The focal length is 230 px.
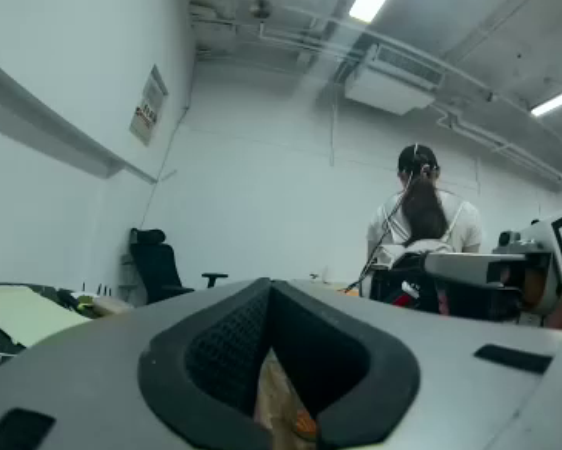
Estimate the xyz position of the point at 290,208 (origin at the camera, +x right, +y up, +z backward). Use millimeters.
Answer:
(99, 167, -2449)

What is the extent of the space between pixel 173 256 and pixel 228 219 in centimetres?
64.6

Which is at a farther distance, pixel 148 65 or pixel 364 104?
pixel 364 104

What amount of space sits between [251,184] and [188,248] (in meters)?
0.908

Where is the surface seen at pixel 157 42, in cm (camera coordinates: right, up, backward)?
(-91.4, 130.8, -122.0)

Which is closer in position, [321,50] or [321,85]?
[321,50]

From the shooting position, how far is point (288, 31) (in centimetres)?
183.4

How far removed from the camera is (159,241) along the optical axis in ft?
6.648

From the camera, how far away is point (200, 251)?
7.257 ft

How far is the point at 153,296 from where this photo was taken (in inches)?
64.67

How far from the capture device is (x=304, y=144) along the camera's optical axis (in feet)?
8.265

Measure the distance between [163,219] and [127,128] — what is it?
1.055 m

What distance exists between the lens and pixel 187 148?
87.17 inches

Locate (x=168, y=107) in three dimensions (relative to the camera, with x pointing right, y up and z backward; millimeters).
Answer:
(-1068, 1079, -1838)

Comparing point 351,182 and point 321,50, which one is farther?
point 351,182

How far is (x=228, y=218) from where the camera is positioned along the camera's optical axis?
90.20 inches

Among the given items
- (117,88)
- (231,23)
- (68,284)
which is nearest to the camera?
(117,88)

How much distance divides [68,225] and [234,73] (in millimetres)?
2372

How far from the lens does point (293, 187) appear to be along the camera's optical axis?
2.468 metres

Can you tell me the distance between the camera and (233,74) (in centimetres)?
234.7

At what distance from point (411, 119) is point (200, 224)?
10.313ft

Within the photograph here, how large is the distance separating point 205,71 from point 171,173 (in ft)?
4.377

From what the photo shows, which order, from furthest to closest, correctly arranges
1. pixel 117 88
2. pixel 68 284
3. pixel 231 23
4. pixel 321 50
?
pixel 321 50
pixel 231 23
pixel 68 284
pixel 117 88
